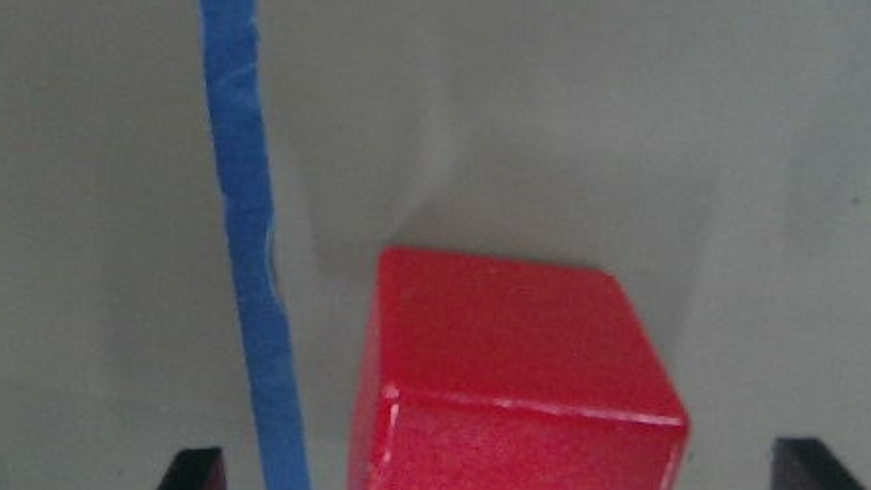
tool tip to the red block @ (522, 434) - 1 inch
